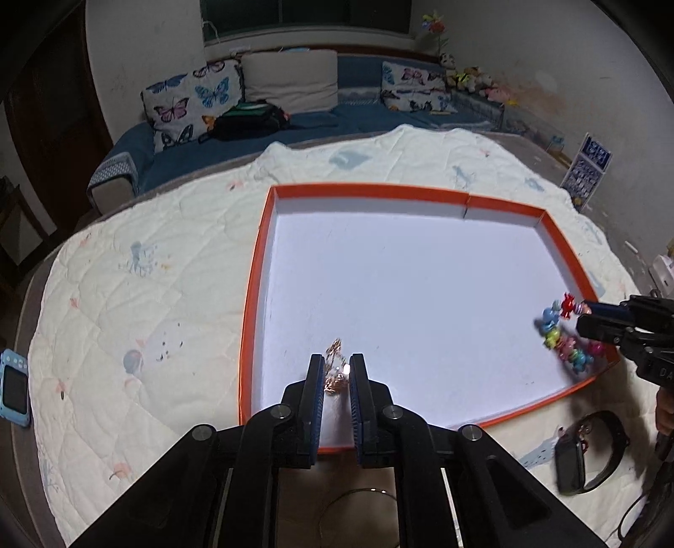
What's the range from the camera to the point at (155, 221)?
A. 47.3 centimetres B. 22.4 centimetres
B. 22.4 centimetres

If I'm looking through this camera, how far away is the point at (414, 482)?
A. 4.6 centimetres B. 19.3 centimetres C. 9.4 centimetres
A. 4.6 centimetres

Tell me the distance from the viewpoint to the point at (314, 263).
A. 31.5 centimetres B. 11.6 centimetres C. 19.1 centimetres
C. 19.1 centimetres

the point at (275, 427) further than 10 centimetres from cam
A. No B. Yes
A. No

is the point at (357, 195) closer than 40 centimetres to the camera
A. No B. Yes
B. Yes

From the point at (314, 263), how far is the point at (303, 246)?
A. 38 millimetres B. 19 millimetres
B. 19 millimetres

